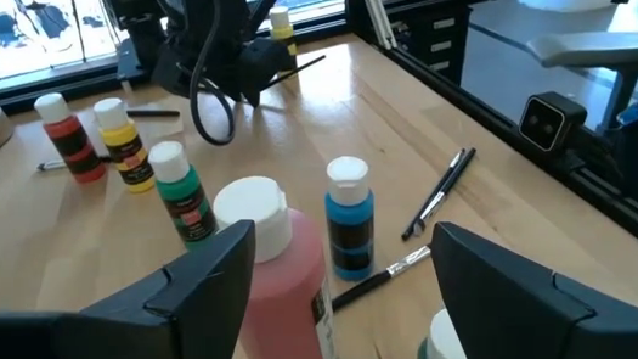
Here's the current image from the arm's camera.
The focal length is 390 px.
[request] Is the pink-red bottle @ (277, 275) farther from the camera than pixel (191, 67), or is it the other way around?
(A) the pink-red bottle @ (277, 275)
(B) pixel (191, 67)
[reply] (B)
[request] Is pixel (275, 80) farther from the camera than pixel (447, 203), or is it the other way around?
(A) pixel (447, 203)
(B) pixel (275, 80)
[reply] (B)
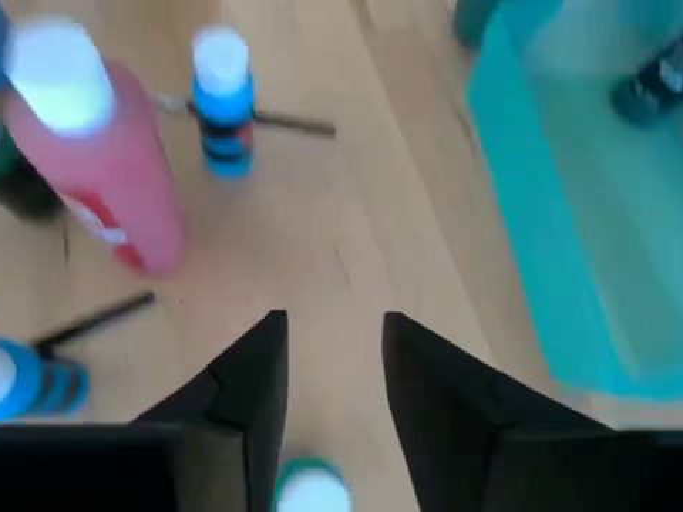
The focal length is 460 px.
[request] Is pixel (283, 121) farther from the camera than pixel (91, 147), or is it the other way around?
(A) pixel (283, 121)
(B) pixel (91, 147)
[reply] (A)
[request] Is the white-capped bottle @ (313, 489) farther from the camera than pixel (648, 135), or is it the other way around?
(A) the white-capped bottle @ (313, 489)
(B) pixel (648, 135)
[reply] (B)
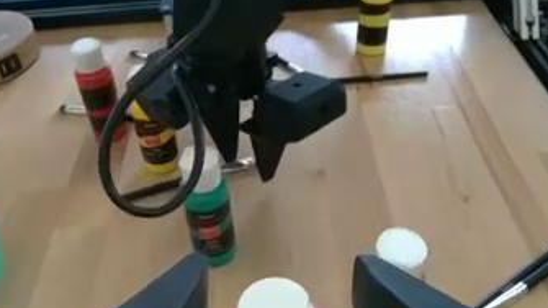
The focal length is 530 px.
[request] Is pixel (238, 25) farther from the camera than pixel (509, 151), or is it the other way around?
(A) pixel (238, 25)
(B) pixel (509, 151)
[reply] (B)
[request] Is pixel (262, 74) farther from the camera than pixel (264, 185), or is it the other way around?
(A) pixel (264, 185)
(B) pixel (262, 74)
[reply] (A)
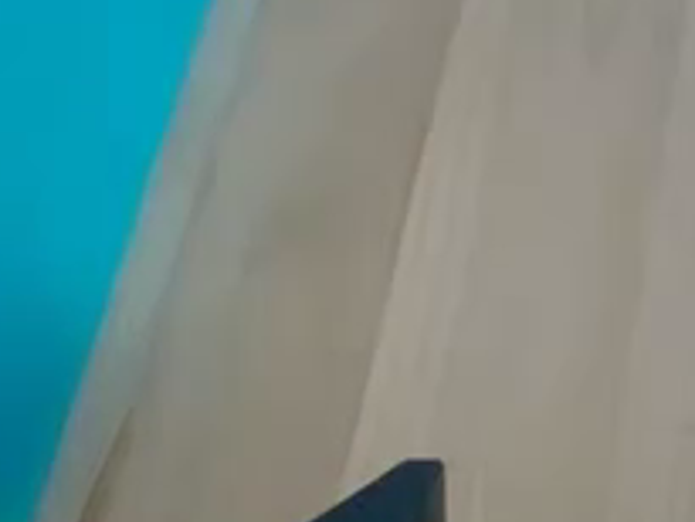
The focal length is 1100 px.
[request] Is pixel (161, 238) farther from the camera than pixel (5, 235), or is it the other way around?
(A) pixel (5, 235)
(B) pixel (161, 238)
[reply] (B)
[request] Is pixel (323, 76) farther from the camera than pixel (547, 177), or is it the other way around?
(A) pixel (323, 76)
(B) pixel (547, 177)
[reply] (A)
